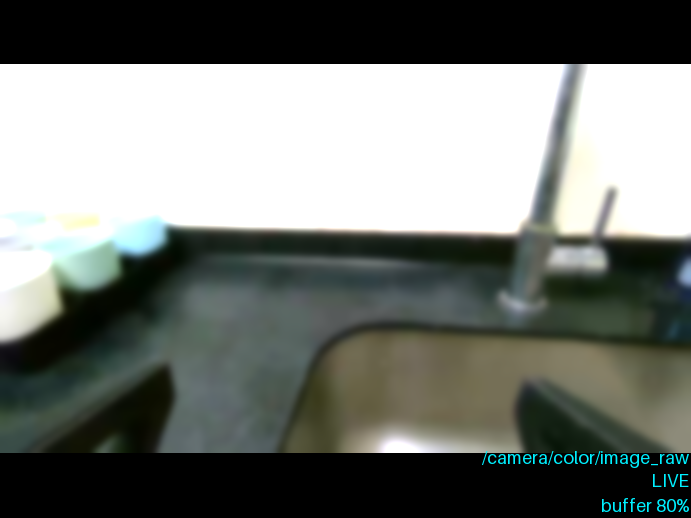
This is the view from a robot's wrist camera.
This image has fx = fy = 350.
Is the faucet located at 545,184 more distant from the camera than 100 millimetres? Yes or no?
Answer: Yes
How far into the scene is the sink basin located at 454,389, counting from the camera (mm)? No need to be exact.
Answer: It's roughly 385 millimetres from the lens.
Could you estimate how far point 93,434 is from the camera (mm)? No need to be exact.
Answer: Its depth is about 64 millimetres.
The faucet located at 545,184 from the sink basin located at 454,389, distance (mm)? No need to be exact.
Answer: Looks like 233 millimetres.
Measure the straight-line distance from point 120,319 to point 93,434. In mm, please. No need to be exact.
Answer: 417 millimetres
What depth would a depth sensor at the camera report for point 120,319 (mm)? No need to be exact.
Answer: Approximately 417 millimetres.
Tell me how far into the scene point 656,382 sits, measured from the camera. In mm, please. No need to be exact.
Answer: It's roughly 347 millimetres from the lens.
